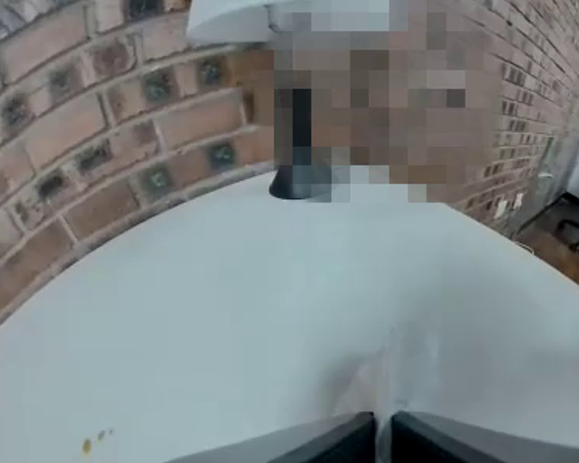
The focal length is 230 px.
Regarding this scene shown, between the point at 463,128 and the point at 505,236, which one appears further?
the point at 505,236

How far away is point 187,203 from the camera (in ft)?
1.273

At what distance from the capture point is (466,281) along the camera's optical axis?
148mm

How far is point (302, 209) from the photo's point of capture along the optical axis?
0.954 ft

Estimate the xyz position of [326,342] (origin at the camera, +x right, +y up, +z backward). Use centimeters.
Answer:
(2.0, -6.9, -13.7)

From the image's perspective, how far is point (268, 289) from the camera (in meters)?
0.190

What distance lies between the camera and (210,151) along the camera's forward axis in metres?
0.383

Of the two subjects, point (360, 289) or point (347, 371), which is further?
point (360, 289)

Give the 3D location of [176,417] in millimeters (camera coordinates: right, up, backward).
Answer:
(-78, -103, -119)

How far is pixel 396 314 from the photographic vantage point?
14.1cm

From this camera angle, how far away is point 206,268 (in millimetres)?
233

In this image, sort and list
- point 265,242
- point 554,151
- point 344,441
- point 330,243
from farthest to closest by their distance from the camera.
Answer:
point 554,151 > point 265,242 > point 330,243 > point 344,441

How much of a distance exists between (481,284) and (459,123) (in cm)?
61.0

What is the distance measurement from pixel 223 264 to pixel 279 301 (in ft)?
0.266

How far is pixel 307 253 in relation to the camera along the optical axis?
218 mm

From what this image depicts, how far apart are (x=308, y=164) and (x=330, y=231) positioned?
0.115 meters

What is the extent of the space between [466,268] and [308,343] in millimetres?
145

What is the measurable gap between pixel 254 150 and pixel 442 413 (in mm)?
420

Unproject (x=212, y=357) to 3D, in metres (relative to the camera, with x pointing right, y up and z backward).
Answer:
(-0.056, -0.080, -0.149)

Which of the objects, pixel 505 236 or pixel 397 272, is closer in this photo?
pixel 397 272

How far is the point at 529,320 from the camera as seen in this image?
0.102m

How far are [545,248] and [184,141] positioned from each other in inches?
79.74

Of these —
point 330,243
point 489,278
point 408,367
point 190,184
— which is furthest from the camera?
point 190,184
